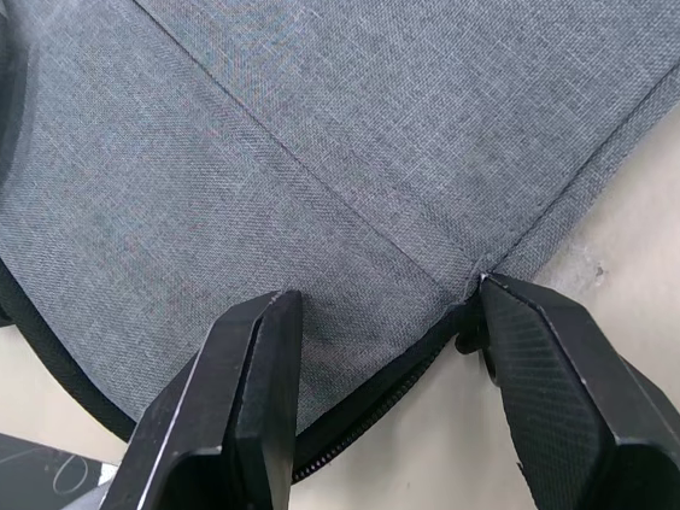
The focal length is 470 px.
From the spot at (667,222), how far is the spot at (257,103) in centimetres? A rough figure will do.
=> That's roughly 10 centimeters.
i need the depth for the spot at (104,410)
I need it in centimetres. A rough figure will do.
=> 11 centimeters or so.
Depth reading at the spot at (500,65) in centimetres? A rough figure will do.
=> Approximately 9 centimeters.
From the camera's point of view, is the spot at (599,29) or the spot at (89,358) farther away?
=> I'd go with the spot at (89,358).
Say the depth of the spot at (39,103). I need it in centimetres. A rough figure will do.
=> Roughly 12 centimeters from the viewpoint.
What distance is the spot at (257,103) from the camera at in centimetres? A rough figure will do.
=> 11 centimeters, roughly.
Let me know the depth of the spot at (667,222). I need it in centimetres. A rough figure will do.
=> That's 11 centimeters.
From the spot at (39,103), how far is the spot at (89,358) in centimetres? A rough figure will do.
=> roughly 7 centimeters
